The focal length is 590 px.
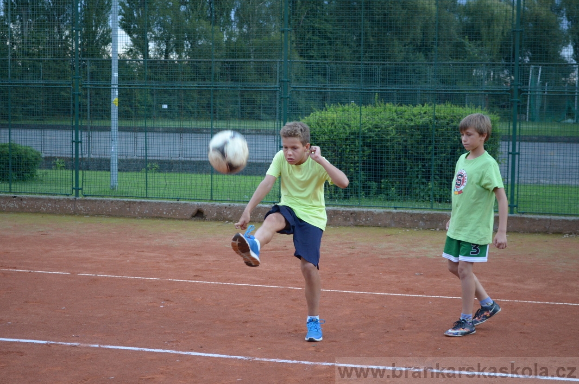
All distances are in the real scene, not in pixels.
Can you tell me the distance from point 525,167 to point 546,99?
3.93 ft

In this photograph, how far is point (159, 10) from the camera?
11.5 m

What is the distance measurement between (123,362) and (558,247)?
712cm

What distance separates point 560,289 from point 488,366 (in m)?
2.79

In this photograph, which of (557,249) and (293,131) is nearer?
(293,131)

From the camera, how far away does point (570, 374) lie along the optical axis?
12.9 feet

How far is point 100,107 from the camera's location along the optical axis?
1166 centimetres

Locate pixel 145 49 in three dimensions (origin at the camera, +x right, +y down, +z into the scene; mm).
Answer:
(-2804, -2777, 11469)

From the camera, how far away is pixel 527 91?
10109 millimetres

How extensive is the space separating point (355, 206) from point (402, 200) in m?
0.89

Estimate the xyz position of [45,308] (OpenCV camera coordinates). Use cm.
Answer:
(-226, 107, 543)

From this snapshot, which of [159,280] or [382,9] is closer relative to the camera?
[159,280]

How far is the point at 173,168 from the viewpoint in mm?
11422

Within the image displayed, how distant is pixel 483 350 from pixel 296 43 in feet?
25.7

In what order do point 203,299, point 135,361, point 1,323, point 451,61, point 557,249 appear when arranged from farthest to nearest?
point 451,61 → point 557,249 → point 203,299 → point 1,323 → point 135,361

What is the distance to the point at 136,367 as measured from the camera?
4.02 metres

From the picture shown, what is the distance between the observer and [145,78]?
11.5 meters

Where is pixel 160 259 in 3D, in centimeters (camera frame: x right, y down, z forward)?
(-170, 89, 780)

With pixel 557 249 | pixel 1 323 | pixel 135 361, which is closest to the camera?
pixel 135 361

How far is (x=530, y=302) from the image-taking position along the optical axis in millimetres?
5922

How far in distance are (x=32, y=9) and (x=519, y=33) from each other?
30.6 feet

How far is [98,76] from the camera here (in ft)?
38.7
